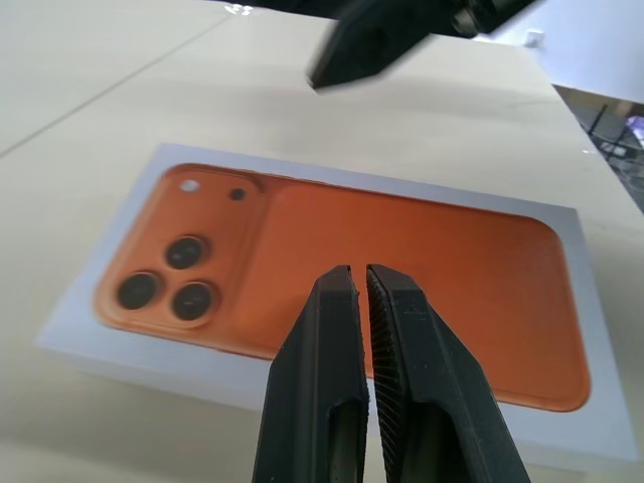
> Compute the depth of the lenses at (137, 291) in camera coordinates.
About 12.9 cm
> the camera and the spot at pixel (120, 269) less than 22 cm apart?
Yes
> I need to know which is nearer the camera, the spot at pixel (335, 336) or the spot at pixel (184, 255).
The spot at pixel (335, 336)
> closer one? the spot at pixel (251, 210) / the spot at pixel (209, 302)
The spot at pixel (209, 302)
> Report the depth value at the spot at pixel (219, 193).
About 15.0 cm
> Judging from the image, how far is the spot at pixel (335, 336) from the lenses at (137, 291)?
About 8.8 cm
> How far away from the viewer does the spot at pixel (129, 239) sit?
About 14.0 cm
